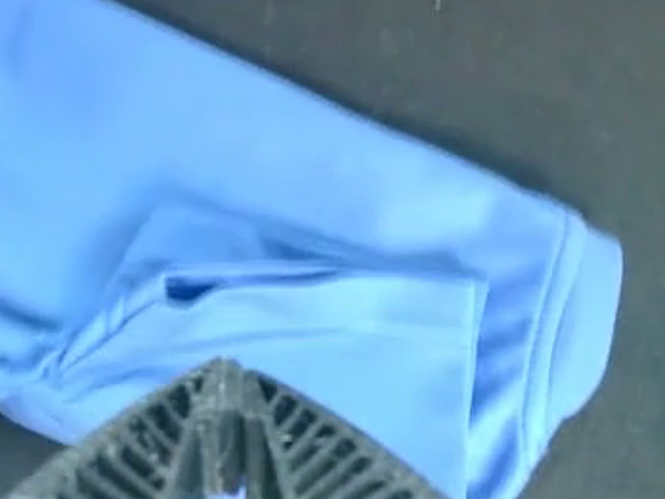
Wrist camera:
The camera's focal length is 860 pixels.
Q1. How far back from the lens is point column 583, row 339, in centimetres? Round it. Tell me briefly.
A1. In camera coordinates, point column 583, row 339 has a depth of 28 cm.

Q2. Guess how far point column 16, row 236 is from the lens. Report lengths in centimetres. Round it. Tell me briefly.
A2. Relative to the camera, point column 16, row 236 sits at a depth of 25 cm.

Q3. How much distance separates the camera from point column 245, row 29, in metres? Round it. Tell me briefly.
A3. The camera sees point column 245, row 29 at a depth of 0.27 m.

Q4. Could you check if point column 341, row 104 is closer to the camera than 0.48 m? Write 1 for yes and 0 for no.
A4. 1

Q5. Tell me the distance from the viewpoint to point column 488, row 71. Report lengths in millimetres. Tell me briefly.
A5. From where the picture was taken, point column 488, row 71 is about 283 mm away.

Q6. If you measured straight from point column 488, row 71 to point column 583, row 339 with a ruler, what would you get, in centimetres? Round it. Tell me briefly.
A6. The estimated distance from point column 583, row 339 to point column 488, row 71 is 9 cm.

